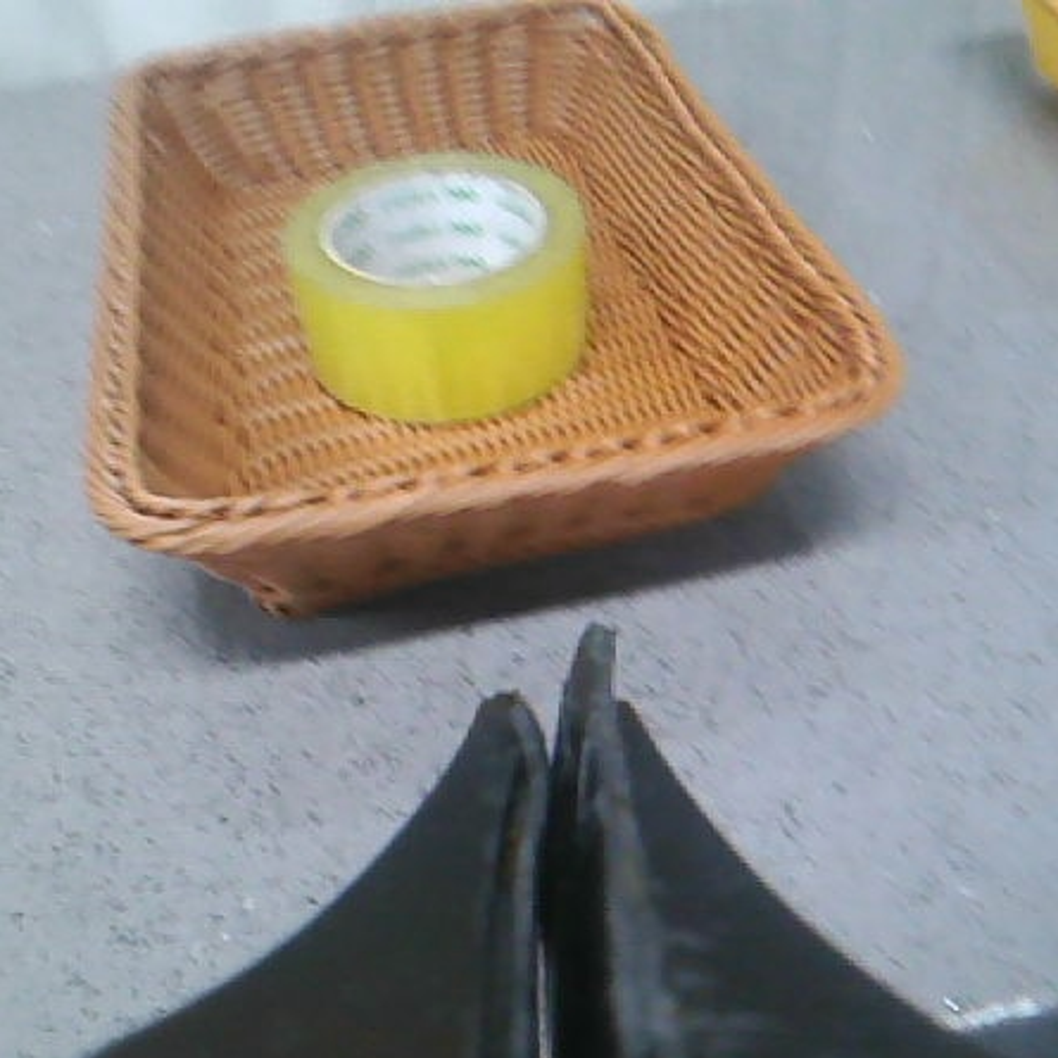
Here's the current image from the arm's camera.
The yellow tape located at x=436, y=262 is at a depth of 48.2 centimeters.
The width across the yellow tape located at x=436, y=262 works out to 10.2 centimeters.
